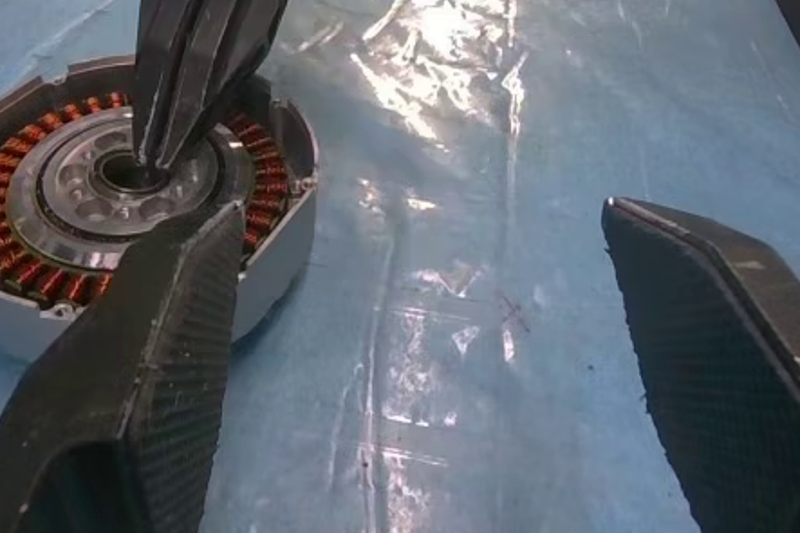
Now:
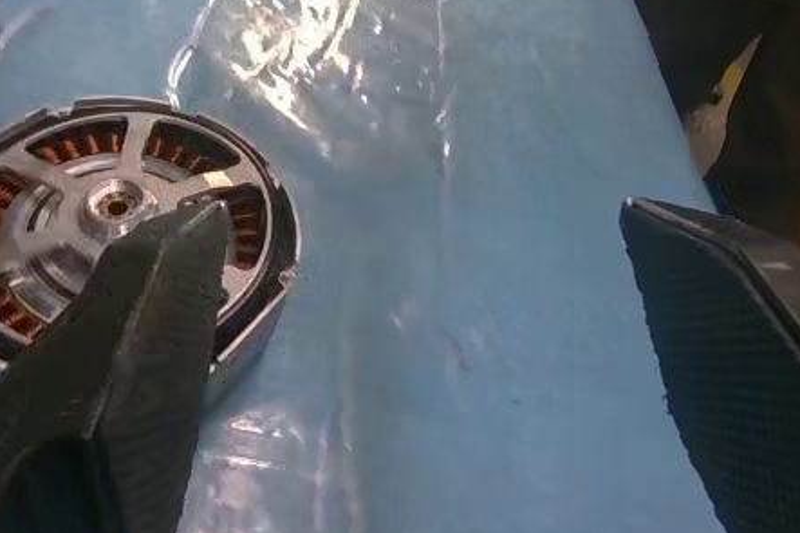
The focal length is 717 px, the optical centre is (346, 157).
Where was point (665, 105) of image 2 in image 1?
[789, 53]
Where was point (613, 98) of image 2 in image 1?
[721, 50]
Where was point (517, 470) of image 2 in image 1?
[592, 447]
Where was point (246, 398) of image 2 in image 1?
[261, 359]
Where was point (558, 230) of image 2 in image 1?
[651, 184]
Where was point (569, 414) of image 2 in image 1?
hidden
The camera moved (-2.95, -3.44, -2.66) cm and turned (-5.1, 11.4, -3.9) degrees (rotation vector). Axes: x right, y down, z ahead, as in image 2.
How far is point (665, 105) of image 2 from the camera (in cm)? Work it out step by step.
In image 1: (789, 53)
Lens distortion: small
Without the rotation = (789, 53) rotated by (5.1, -11.4, 3.9) degrees = (623, 23)
Shift in y = 23 - 105 = -82 px
Pixels from centre = 23 - 157 = -134 px
Depth = (focal length · move down - pixels from centre · move ahead) / shift = (717 · (-3.44) - (-134) · (-2.66)) / (-82) = (-2466.48 - 356.44) / (-82) = -2822.92 / (-82) = 34.4 cm
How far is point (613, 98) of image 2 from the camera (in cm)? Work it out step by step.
In image 1: (721, 50)
Lens distortion: small
Without the rotation = (721, 50) rotated by (5.1, -11.4, 3.9) degrees = (566, 14)
Shift in y = 14 - 98 = -84 px
Pixels from centre = 14 - 157 = -143 px
Depth = (focal length · move down - pixels from centre · move ahead) / shift = (717 · (-3.44) - (-143) · (-2.66)) / (-84) = (-2466.48 - 380.38) / (-84) = -2846.86 / (-84) = 33.9 cm
